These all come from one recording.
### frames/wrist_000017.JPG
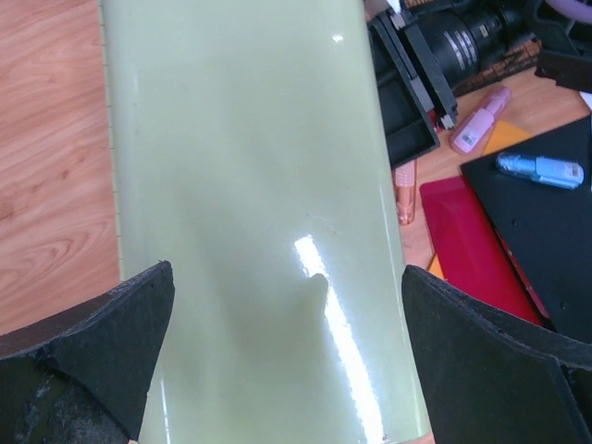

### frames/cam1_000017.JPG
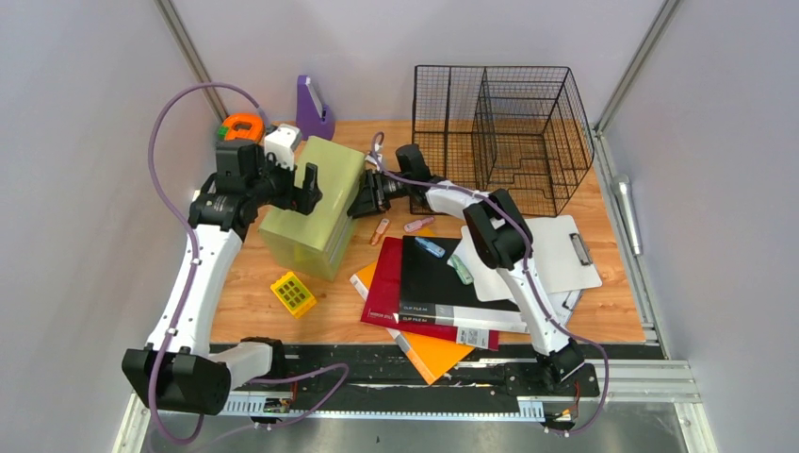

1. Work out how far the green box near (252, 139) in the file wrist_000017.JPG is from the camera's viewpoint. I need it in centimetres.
The depth is 22 centimeters.
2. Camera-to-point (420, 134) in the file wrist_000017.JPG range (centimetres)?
That's 30 centimeters.
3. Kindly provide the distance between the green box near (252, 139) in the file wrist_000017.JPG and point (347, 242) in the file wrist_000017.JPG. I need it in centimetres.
That's roughly 8 centimeters.
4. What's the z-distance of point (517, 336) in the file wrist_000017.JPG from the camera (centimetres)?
About 8 centimeters.
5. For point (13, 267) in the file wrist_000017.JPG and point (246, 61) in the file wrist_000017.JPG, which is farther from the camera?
The more distant is point (13, 267) in the file wrist_000017.JPG.
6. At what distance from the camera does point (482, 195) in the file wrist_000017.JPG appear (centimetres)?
Estimated at 40 centimeters.
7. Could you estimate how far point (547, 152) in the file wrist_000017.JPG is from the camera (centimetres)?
Estimated at 41 centimeters.
